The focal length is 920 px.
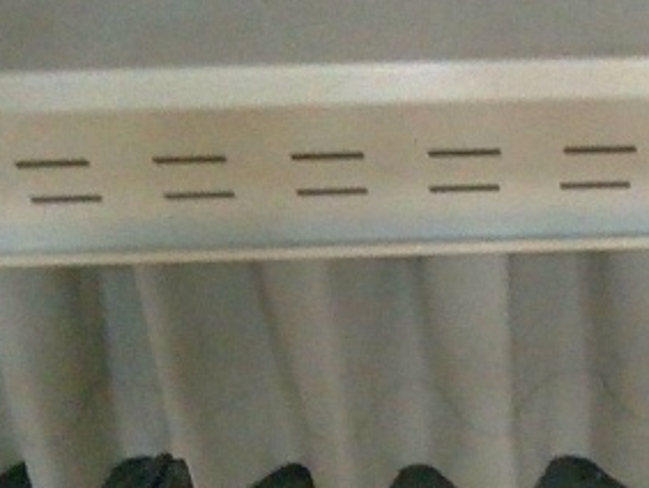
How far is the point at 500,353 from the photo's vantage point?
2.458ft

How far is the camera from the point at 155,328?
0.787 metres

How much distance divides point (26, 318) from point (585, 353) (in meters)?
0.466

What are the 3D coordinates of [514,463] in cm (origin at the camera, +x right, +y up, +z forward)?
(15.1, -17.4, 71.2)

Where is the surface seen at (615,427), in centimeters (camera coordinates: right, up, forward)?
(23.6, -14.8, 71.7)

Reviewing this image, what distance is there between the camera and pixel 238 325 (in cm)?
80.8

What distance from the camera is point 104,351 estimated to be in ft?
2.651

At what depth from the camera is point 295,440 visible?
740 millimetres

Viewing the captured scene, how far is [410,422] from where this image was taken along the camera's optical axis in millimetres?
743

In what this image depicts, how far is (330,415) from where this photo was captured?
747mm

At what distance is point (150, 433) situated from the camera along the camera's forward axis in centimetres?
74.6

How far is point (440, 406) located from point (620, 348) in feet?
0.521

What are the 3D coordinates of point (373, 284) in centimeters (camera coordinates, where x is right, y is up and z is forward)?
(4.3, -3.4, 76.7)

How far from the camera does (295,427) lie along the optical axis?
2.450 ft
